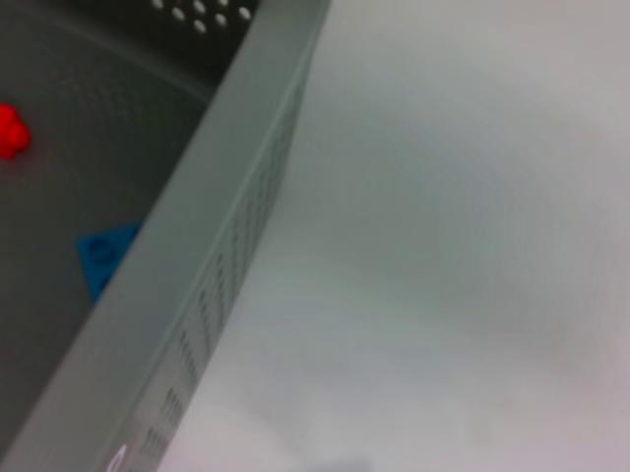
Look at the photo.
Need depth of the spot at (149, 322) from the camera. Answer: 0.078 m
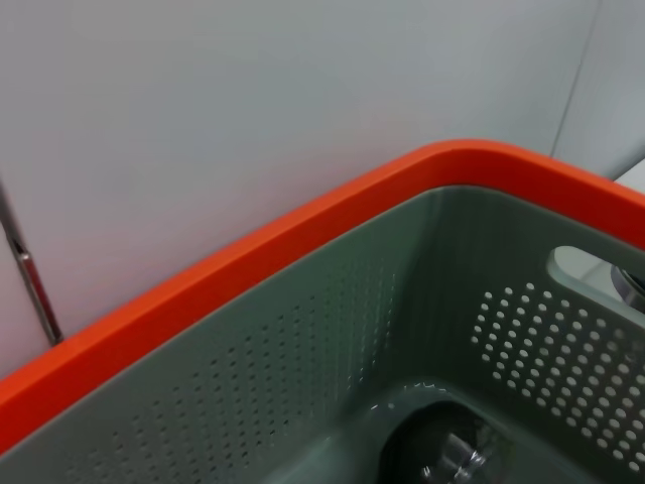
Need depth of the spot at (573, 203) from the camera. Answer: 0.303 m
